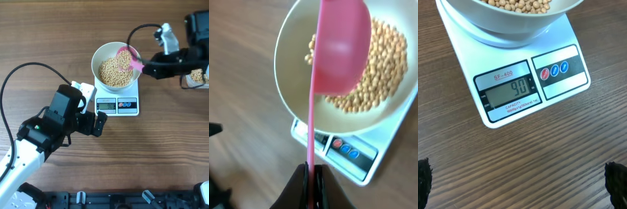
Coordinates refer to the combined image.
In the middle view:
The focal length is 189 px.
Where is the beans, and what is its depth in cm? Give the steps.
Pixel: (383, 69)
Endpoints: (349, 113), (397, 31)
Size in the image = √((397 − 349)² + (113 − 31)²) = 95 px
Actual size ≈ 10.8 cm
Distance from the camera = focal length × actual size ÷ size in the image = 189 × 10.8 ÷ 95 = 21.5 cm
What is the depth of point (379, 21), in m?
0.218
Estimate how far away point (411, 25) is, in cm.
18.3
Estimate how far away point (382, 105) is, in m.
0.216
